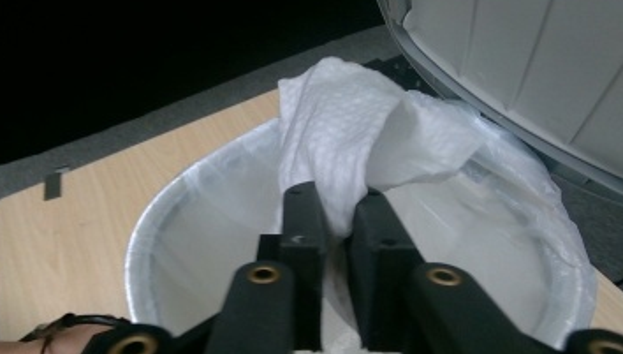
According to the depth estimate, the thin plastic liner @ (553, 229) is 0.193 m from the camera.
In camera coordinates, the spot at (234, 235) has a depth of 0.240 m.
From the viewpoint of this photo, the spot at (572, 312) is 0.167 m away.
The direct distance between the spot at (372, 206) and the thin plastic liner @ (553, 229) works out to 0.147 m.
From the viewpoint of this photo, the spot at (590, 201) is 1.337 m away.
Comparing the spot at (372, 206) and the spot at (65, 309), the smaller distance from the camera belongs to the spot at (372, 206).
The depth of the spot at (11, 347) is 0.310 m.
